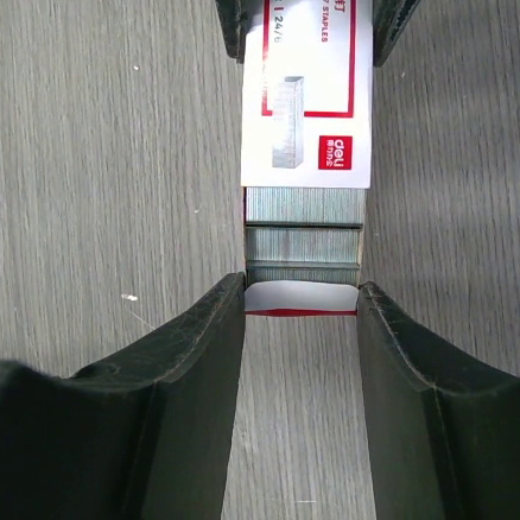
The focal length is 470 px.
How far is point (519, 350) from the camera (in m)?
0.193
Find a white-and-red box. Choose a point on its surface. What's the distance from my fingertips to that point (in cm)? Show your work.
Where the fingertips would meet: pixel (300, 290), depth: about 14.9 cm
White-and-red box: pixel (311, 30), depth: about 13.2 cm
Forward = object depth - fingertip depth = 13.2 - 14.9 = -1.7 cm
Right of the fingertips: about 0.3 cm
Down from the fingertips: about -7.6 cm
Distance = sqrt(forward^2 + right^2 + down^2) = sqrt((-1.7)^2 + 0.3^2 + (-7.6)^2) = 7.8 cm
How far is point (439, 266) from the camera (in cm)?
19.8
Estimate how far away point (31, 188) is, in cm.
23.5
